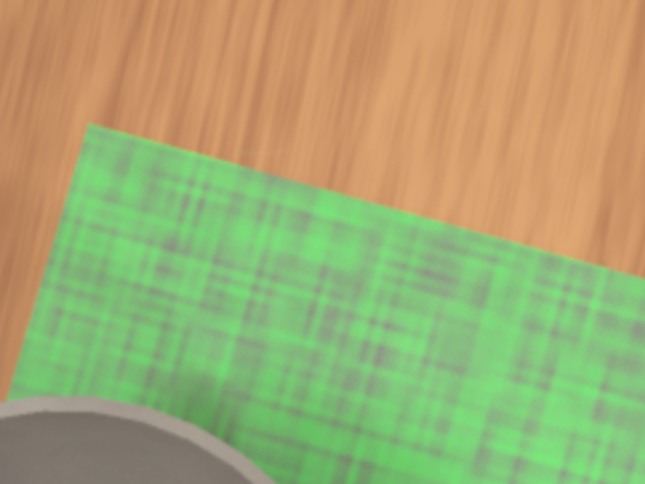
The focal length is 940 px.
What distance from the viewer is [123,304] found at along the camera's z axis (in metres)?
0.233

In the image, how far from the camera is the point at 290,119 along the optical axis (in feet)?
0.770

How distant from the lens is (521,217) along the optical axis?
0.223 metres

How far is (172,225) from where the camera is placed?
0.234m
